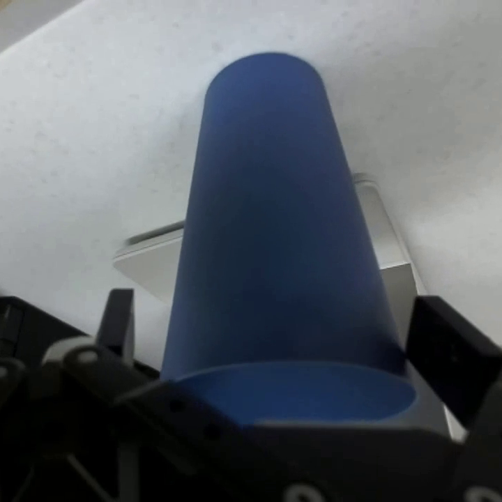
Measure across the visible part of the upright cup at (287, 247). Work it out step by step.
Physical size ≈ 7.0 cm
Edges: (175, 279), (366, 225)
Apparent size = √((366 − 175)² + (279 − 225)²) = 198 px
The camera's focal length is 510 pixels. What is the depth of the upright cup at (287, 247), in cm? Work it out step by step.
Distance = focal length × physical size ÷ apparent size = 510 × 7.0 ÷ 198 = 18.0 cm
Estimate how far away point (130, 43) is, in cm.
22.9
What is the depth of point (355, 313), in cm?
15.0
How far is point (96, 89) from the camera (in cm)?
25.2
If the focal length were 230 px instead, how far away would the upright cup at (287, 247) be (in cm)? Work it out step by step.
Distance = focal length × physical size ÷ apparent size = 230 × 7.0 ÷ 198 = 8.1 cm
